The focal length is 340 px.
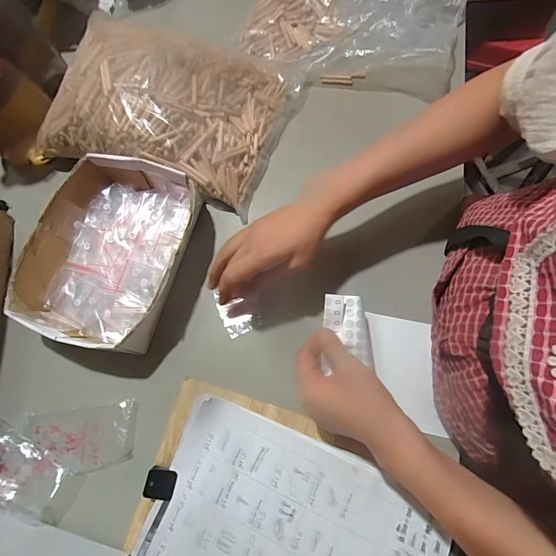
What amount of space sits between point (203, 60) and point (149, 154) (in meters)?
0.177

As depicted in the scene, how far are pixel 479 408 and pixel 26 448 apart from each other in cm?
48.7

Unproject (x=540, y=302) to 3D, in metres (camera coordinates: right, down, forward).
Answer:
(0.179, 0.017, 0.230)

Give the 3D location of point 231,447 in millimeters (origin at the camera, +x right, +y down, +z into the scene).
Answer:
(-52, 191, 388)

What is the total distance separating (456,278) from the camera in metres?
0.350

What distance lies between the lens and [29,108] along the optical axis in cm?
51.0

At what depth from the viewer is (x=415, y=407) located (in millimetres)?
398

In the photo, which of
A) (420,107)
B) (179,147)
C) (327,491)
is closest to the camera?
(327,491)

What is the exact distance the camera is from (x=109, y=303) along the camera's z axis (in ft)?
1.469

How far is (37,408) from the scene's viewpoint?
0.422 m

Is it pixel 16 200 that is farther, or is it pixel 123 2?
pixel 123 2

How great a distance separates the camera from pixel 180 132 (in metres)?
0.456

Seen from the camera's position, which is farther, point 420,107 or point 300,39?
point 300,39

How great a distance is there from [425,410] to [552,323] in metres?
0.213

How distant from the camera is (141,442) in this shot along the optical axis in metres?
0.409

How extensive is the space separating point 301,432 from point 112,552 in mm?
229

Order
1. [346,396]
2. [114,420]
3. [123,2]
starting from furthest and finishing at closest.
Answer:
[123,2], [114,420], [346,396]

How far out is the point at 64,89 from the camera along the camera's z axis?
1.585 feet

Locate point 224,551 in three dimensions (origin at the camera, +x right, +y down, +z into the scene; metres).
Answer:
(-0.056, 0.285, 0.361)

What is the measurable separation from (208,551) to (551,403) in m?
0.354

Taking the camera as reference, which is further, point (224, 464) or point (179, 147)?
point (179, 147)

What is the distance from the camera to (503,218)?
34.2 centimetres

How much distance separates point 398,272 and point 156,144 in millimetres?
364
